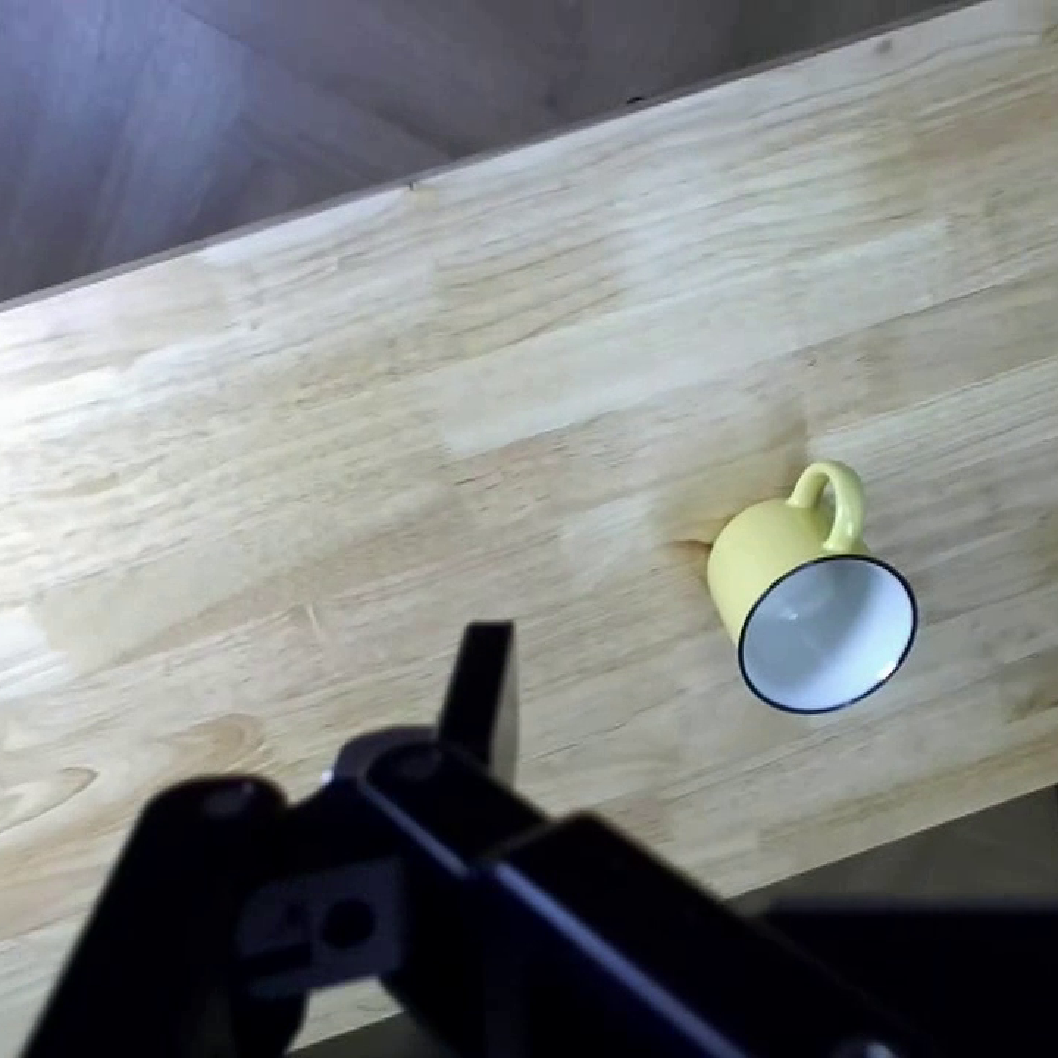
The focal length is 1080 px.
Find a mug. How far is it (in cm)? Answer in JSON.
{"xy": [816, 604], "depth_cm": 62.3}
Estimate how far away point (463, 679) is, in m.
0.138
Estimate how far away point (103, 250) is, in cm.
117.1
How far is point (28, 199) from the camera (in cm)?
114.0
